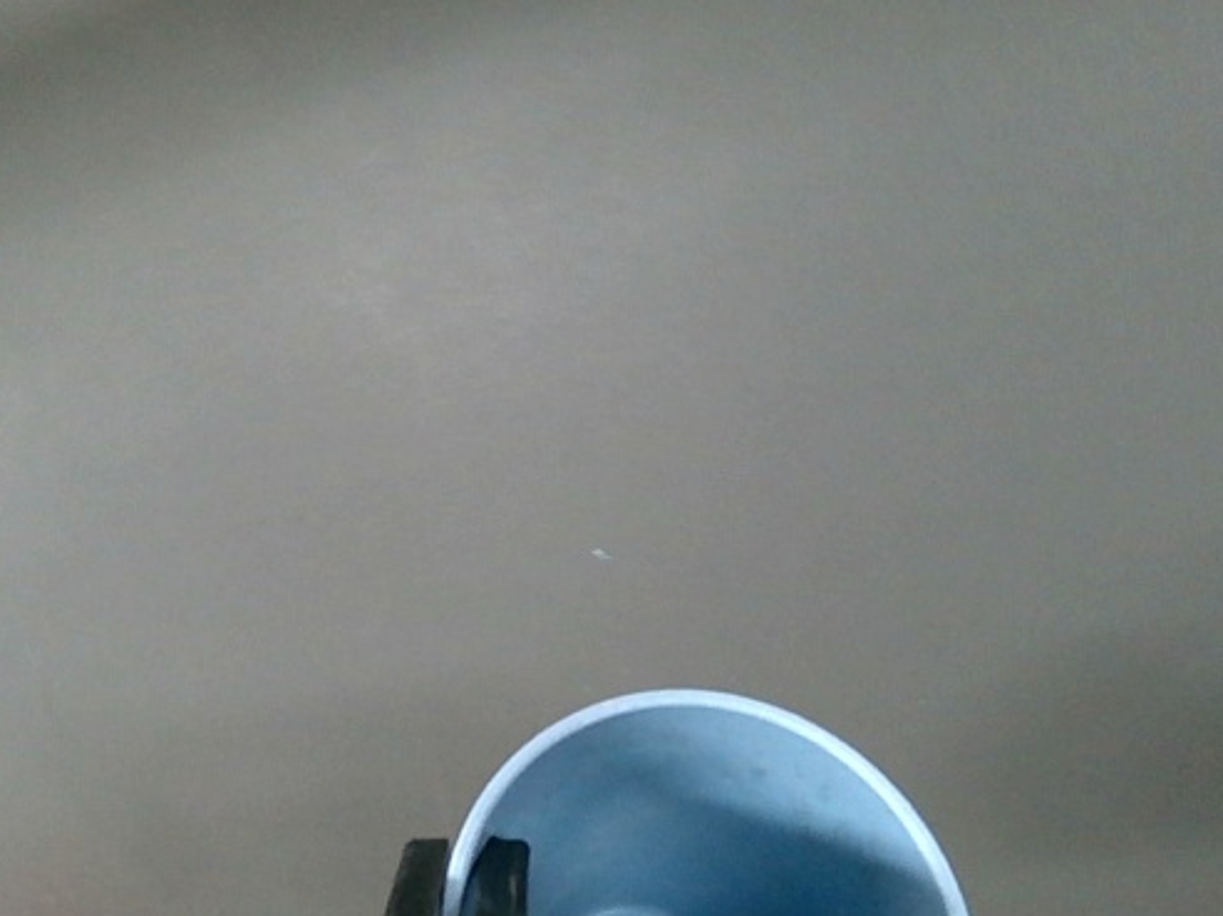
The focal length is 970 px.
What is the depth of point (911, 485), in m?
0.45
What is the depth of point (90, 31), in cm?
56.3
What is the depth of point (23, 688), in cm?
71.1
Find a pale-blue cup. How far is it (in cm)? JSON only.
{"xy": [770, 887], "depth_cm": 18.9}
